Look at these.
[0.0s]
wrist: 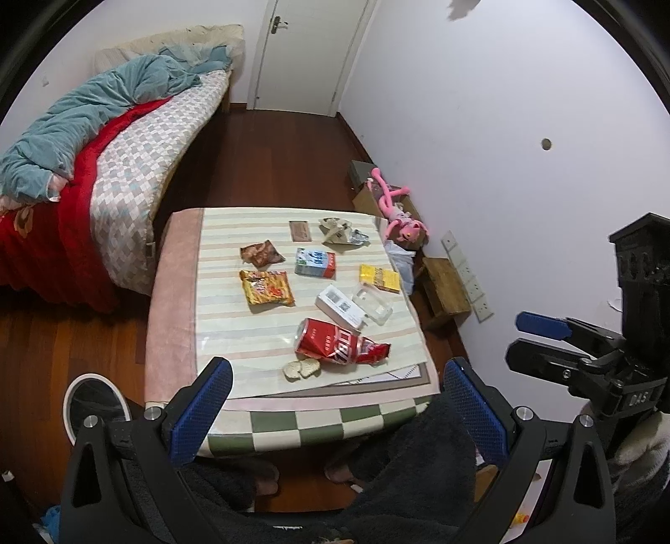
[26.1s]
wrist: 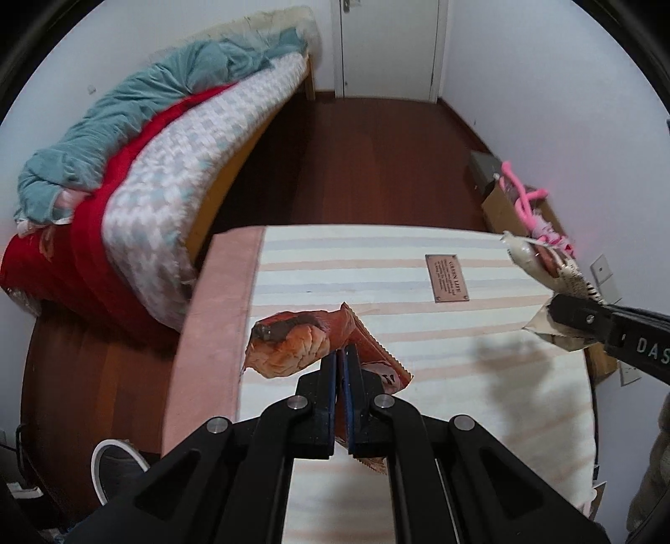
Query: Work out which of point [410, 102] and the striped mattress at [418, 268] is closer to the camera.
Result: Between point [410, 102] and the striped mattress at [418, 268], the one that comes first in depth is the striped mattress at [418, 268].
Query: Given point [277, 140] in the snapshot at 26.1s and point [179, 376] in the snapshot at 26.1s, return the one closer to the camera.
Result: Of the two, point [277, 140] in the snapshot at 26.1s and point [179, 376] in the snapshot at 26.1s, the one nearest the camera is point [179, 376] in the snapshot at 26.1s.
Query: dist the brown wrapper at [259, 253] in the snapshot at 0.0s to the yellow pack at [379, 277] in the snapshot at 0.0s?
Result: From the brown wrapper at [259, 253] in the snapshot at 0.0s to the yellow pack at [379, 277] in the snapshot at 0.0s it is 284 millimeters.
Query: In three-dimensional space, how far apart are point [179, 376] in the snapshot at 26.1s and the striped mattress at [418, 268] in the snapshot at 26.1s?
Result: Measured point to point, point [179, 376] in the snapshot at 26.1s and the striped mattress at [418, 268] in the snapshot at 26.1s are 342 millimeters apart.
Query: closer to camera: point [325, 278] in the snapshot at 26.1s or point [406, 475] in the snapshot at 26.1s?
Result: From the camera's viewpoint, the closer of point [325, 278] in the snapshot at 26.1s and point [406, 475] in the snapshot at 26.1s is point [406, 475] in the snapshot at 26.1s.
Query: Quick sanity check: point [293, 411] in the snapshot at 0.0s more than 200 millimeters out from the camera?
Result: Yes.
